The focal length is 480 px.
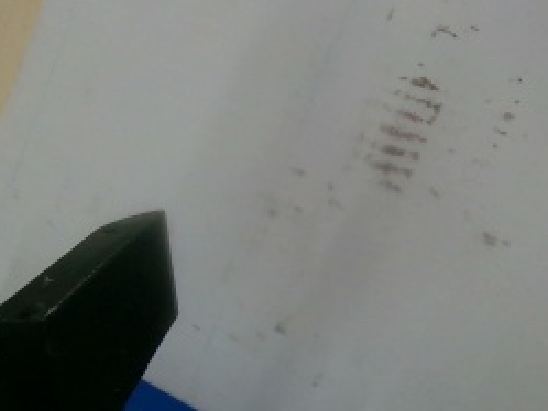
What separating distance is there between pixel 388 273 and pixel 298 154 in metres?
0.095

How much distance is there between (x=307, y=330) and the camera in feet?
1.011

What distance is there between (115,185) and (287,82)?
0.454 feet

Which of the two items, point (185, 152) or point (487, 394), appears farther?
point (185, 152)

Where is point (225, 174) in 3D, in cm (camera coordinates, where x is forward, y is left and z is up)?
(32.2, 3.1, 2.0)

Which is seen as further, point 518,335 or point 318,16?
point 318,16

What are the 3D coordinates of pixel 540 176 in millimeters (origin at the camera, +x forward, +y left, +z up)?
(268, -159, 17)

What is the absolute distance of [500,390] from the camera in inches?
10.85

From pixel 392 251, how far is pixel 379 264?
12mm

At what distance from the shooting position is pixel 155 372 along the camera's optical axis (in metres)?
0.338

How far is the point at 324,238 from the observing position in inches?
11.98

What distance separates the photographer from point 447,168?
28.3 cm

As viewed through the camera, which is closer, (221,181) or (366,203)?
(366,203)

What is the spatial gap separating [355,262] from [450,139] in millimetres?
96

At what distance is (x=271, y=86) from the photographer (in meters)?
0.313

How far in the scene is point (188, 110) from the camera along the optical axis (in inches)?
12.96

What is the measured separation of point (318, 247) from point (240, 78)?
0.398 feet

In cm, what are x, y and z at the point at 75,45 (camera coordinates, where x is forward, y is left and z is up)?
(35.2, 13.5, 11.1)

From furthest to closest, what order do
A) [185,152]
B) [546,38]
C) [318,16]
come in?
1. [185,152]
2. [318,16]
3. [546,38]

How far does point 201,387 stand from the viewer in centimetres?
32.9

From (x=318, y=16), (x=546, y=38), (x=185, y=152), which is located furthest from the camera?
(x=185, y=152)

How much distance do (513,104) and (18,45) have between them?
35.7 centimetres

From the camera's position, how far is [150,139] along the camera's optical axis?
1.105ft
